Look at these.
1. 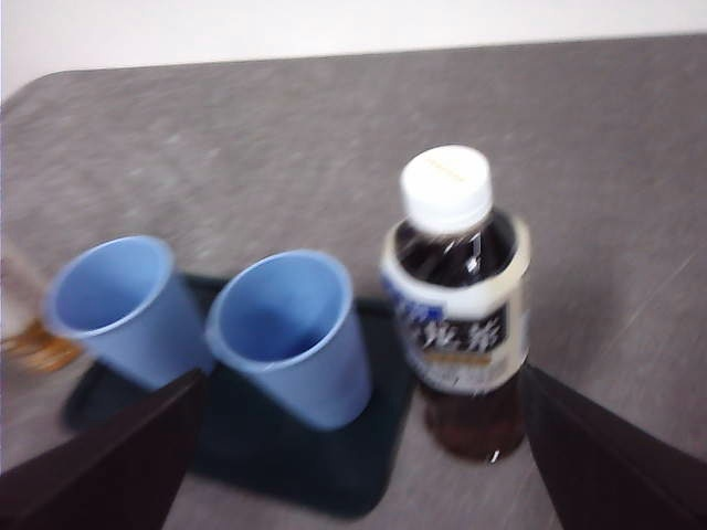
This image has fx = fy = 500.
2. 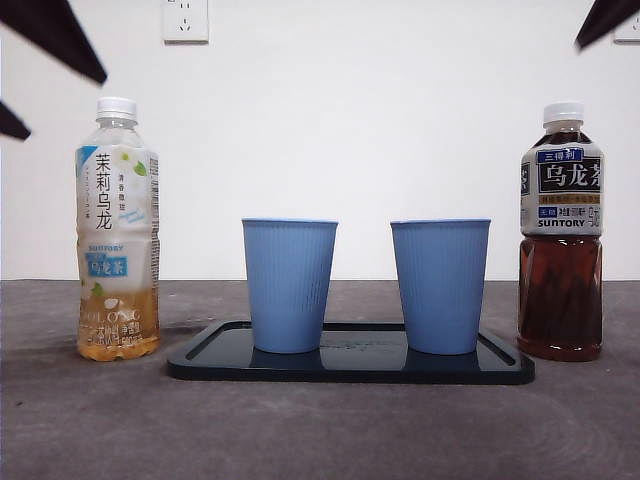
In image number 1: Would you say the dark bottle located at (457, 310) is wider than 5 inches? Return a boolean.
false
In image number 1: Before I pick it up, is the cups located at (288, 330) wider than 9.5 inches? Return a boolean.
false
